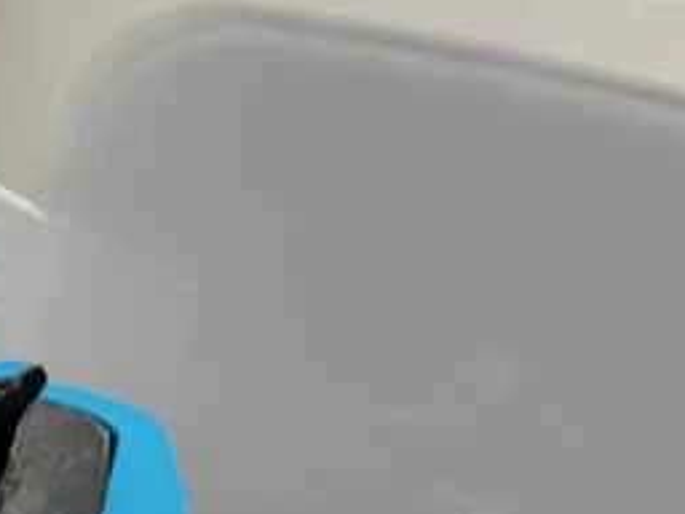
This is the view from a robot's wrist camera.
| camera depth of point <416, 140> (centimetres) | 31.6 |
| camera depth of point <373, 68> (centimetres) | 32.1 |
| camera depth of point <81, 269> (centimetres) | 32.9 |
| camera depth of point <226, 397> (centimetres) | 31.6 |
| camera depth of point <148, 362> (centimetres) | 32.2 |
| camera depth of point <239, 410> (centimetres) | 31.5 |
